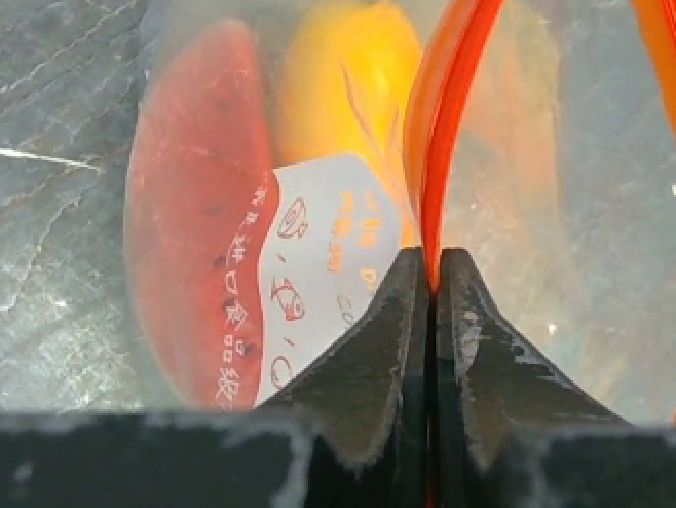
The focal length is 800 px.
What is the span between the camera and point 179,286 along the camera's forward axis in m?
0.344

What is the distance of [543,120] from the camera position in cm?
37.2

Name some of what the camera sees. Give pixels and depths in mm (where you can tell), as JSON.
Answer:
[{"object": "red-orange zipper", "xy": [479, 15]}, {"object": "red watermelon wedge", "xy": [192, 204], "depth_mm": 337}, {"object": "orange fruit", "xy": [348, 87], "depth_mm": 335}]

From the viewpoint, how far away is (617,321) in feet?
1.294

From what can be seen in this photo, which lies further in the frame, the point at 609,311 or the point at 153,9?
the point at 609,311

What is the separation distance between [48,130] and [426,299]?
0.258 metres

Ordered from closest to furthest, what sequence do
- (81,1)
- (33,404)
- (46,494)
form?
(46,494)
(81,1)
(33,404)

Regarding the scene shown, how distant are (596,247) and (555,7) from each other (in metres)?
0.120

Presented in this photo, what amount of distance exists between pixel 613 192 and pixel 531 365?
1.042 feet

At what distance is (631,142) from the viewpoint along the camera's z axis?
1.254ft

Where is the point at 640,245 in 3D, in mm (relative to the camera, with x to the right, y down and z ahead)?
(152, -3, 391)

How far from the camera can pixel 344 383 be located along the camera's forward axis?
0.088 metres

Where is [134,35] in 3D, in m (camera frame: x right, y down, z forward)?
(-0.083, -0.089, 0.333)

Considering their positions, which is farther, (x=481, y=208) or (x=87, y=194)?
(x=481, y=208)

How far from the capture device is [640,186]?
0.386 m

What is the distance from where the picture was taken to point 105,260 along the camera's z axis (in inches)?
13.59

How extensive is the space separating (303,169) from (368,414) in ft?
0.858

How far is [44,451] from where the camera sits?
0.036 m
